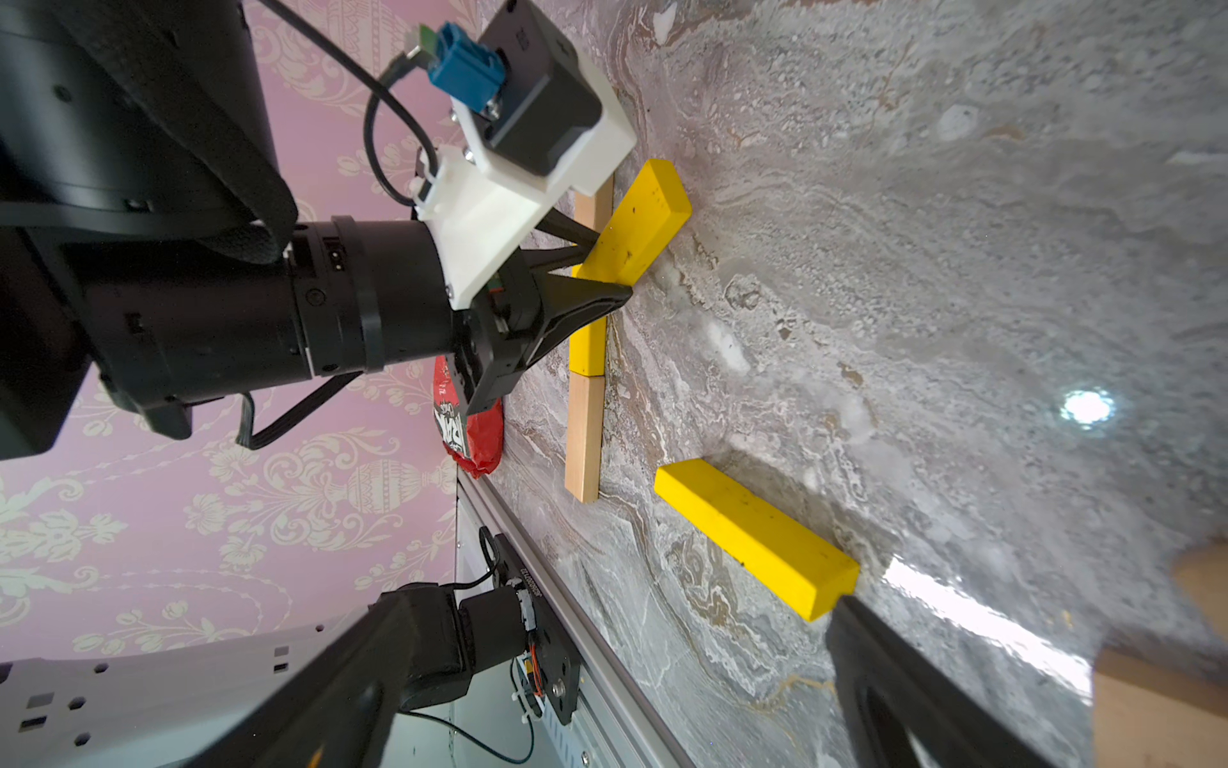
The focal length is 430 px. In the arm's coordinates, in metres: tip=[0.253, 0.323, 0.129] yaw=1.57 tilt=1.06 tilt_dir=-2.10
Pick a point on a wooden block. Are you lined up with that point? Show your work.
Wooden block: pixel (799, 566)
Where the gripper would land, going straight down: (882, 524)
Error right in the image ≈ -0.017 m
Error up in the image ≈ -0.015 m
Image right, in the arm's axes = (cos(yaw), sin(yaw)) = (cos(1.57), sin(1.57)) = (0.001, 1.000)
Image up, in the arm's axes = (-sin(yaw), cos(yaw)) = (-1.000, 0.001)
Move = error right × image right + error up × image up = -0.017 × (0.001, 1.000) + (-0.015) × (-1.000, 0.001) = (0.015, -0.017) m
Target = tip + move = (0.253, 0.323) + (0.015, -0.017) = (0.268, 0.306) m
Distance to move = √(0.015² + (-0.017)²) = 0.023 m
Lined up (within 0.02 m)? 0.023 ≥ 0.02, so no
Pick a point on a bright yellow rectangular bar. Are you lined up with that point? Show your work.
Bright yellow rectangular bar: pixel (650, 217)
Where the gripper would land, going straight down: (882, 524)
Error right in the image ≈ -0.088 m
Error up in the image ≈ 0.122 m
Image right, in the arm's axes = (cos(yaw), sin(yaw)) = (cos(1.57), sin(1.57)) = (0.001, 1.000)
Image up, in the arm's axes = (-sin(yaw), cos(yaw)) = (-1.000, 0.001)
Move = error right × image right + error up × image up = -0.088 × (0.001, 1.000) + 0.122 × (-1.000, 0.001) = (-0.122, -0.088) m
Target = tip + move = (0.253, 0.323) + (-0.122, -0.088) = (0.131, 0.235) m
Distance to move = √((-0.122)² + (-0.088)²) = 0.150 m
Lined up (within 0.02 m)? 0.150 ≥ 0.02, so no
